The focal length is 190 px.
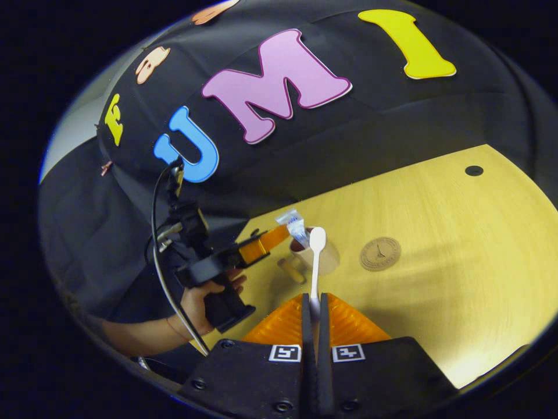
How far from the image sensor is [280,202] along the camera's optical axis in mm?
788

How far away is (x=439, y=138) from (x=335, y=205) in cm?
43.1

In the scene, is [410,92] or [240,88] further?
[240,88]

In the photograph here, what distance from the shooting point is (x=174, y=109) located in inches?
19.52

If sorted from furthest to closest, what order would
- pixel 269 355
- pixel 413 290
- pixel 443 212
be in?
pixel 443 212
pixel 413 290
pixel 269 355

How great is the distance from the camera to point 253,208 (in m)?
0.862

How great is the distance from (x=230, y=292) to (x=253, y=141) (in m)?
0.500

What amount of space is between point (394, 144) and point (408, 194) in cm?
18.4

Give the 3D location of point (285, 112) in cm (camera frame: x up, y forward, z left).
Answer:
(31.0, 46.6, -0.8)

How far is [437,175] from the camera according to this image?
0.369 meters

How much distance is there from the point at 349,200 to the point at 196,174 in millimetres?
622

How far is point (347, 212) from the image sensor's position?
0.521 meters

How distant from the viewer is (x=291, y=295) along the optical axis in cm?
39.8

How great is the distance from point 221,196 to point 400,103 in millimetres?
798

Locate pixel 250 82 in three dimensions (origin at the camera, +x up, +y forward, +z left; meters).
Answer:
(0.397, 0.403, 0.098)

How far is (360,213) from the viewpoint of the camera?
0.479 meters

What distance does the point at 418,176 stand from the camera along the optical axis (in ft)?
1.387

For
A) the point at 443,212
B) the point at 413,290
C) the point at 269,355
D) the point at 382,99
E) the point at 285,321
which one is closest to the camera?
the point at 269,355

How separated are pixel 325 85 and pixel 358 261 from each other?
49.6cm

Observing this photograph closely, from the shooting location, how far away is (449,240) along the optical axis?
23.3 centimetres

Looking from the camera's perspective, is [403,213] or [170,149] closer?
[403,213]

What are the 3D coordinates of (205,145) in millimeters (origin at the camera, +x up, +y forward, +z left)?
(260, 613, 275)

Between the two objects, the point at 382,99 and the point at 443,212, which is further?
the point at 382,99
